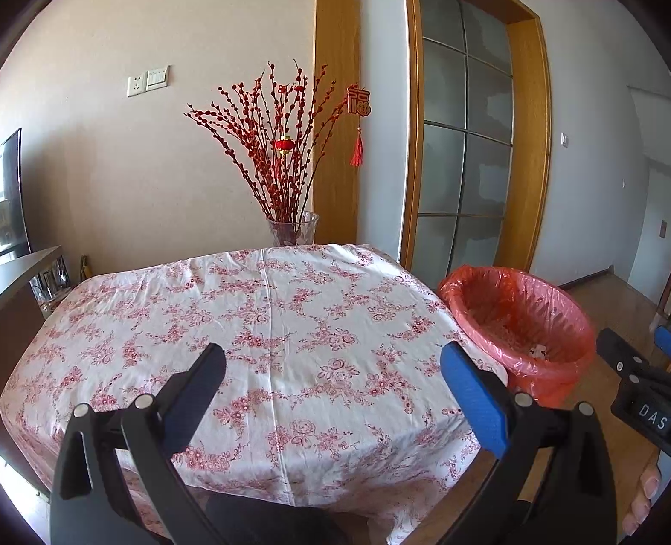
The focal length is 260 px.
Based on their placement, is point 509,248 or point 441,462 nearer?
point 441,462

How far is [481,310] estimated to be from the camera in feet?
1.505

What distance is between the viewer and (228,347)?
27.0 centimetres

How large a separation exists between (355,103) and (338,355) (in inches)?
19.00

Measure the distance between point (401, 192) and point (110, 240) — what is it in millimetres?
1163

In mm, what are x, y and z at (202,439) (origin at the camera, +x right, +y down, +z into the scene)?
(-110, 138, 164)

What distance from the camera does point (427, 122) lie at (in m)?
1.133

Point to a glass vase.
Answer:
(293,228)

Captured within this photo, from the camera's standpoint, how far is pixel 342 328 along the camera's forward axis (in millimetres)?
317

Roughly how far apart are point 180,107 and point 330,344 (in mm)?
875

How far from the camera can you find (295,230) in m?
0.618

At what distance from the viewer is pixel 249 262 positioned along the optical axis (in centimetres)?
45.4

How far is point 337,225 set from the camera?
0.934m

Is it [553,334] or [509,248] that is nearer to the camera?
[553,334]

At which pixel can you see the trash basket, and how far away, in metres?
(519, 332), 0.443 metres

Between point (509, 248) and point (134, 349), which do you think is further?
point (509, 248)

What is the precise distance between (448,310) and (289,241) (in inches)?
16.24

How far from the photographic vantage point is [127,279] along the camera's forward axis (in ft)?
1.263

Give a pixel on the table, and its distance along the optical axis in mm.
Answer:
(268,320), 325 mm

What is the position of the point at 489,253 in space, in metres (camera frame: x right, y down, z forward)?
(1.068, -0.133, 1.601)
